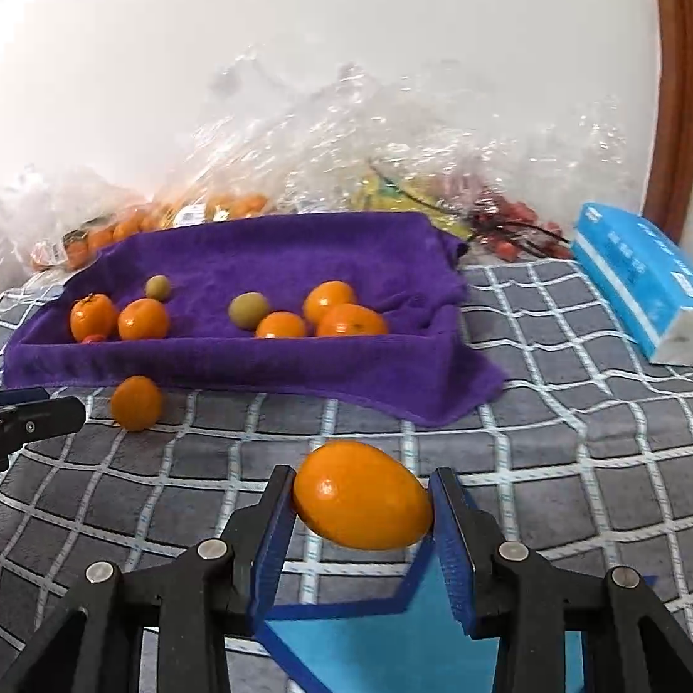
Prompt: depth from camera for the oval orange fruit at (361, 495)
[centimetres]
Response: 10.0cm.

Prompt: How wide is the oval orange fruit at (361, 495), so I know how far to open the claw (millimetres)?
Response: 41mm.

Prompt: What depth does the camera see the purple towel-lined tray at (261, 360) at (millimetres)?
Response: 204mm.

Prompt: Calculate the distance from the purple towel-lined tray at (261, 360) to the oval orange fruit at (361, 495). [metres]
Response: 0.124m.

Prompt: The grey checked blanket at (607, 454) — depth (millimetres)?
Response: 160mm.

